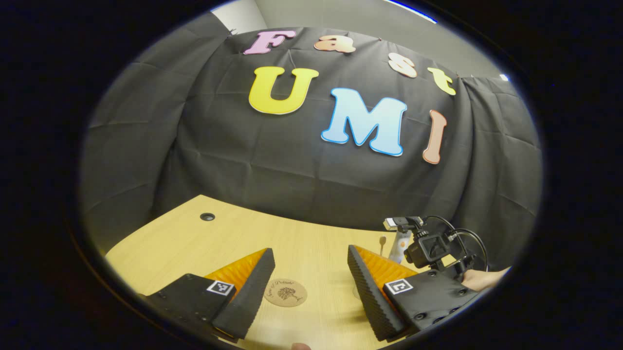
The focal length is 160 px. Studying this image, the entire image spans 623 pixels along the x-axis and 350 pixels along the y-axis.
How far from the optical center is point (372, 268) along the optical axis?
93 millimetres

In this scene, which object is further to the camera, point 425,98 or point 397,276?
point 425,98

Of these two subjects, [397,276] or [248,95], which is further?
[248,95]

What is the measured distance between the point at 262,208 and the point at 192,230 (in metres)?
0.42

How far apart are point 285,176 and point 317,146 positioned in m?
0.23

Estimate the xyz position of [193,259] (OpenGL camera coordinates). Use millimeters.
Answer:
(-319, -248, -274)

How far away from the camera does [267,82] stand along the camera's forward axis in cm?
69.3

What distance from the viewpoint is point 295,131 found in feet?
2.42

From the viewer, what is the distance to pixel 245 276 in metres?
0.08

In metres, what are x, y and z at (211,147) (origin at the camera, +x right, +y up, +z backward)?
(-0.565, 0.205, -0.737)

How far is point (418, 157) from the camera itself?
2.337 feet

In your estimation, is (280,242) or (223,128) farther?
(223,128)

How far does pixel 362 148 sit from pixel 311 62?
66.4 centimetres

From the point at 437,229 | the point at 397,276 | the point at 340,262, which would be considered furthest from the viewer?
the point at 437,229

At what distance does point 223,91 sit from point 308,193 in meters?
0.87

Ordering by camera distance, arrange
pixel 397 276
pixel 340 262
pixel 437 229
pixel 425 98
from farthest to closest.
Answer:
pixel 437 229, pixel 425 98, pixel 340 262, pixel 397 276

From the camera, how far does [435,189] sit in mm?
734

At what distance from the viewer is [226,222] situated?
0.52 meters

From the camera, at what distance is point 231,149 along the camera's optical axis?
2.439ft

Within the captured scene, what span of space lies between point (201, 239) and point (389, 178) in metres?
0.88

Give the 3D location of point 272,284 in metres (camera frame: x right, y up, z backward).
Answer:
(-0.099, -0.299, -0.298)

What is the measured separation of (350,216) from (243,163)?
0.65 m

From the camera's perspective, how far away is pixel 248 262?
0.10 m
